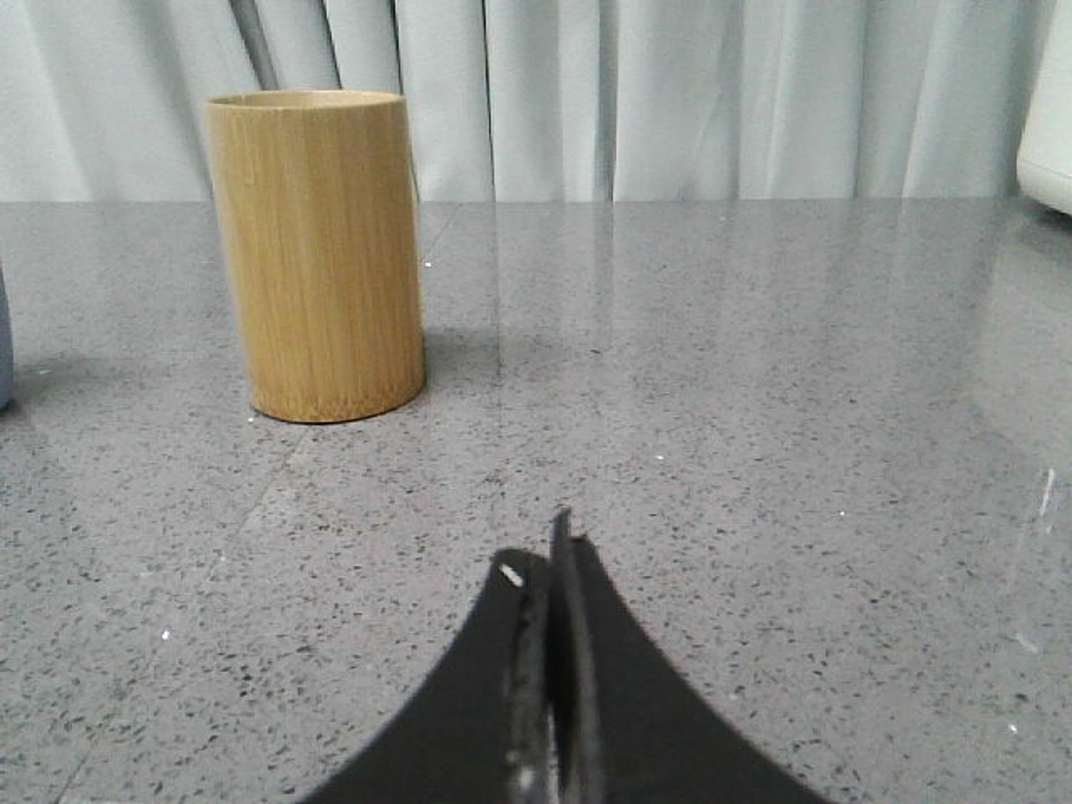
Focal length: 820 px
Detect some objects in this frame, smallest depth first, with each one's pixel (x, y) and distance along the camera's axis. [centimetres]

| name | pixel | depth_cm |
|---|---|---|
| bamboo cup | [314, 191] | 31.8 |
| white object | [1044, 159] | 61.3 |

